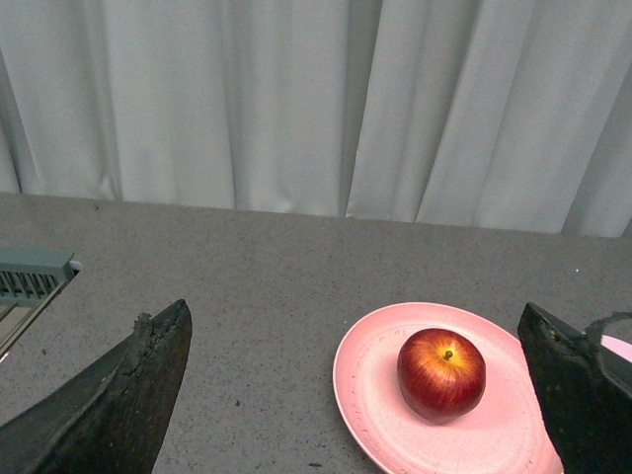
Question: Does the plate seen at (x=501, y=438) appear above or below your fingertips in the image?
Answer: below

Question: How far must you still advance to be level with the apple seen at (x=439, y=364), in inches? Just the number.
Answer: 6.7

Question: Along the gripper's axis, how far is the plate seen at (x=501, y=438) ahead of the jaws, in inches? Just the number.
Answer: 5.8

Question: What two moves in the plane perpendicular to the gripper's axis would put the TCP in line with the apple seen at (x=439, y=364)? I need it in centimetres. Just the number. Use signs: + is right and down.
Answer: +10.1, +20.2

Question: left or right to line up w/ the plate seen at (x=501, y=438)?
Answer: right

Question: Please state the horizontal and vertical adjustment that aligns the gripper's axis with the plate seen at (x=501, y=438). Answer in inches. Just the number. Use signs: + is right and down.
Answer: +6.5, +10.9

